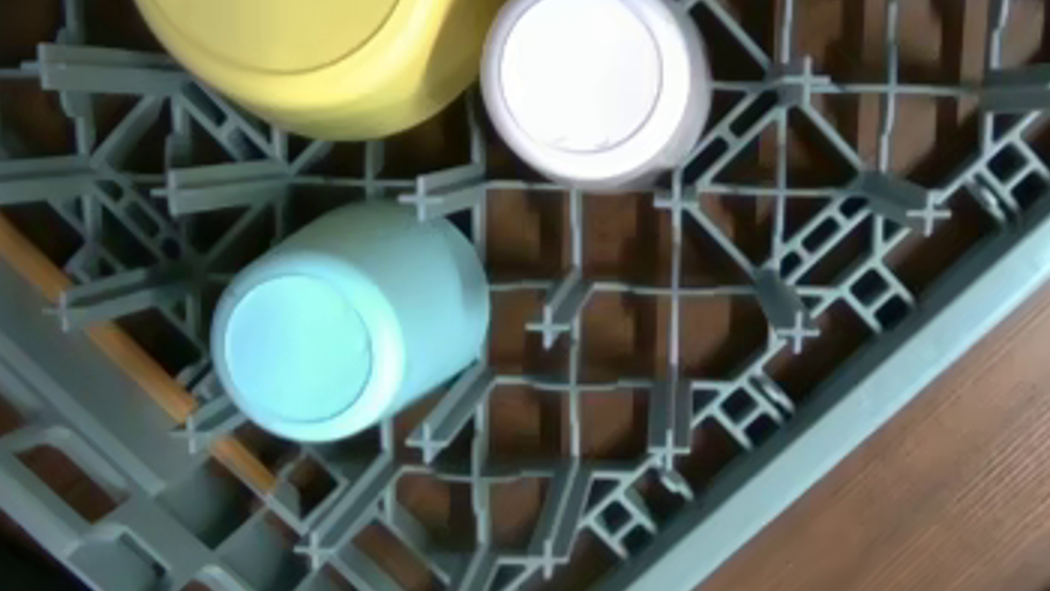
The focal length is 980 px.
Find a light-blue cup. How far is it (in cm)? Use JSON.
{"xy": [349, 322], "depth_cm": 27.8}
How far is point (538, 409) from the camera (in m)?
0.39
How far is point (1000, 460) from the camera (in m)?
0.39
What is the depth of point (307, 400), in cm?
28.3
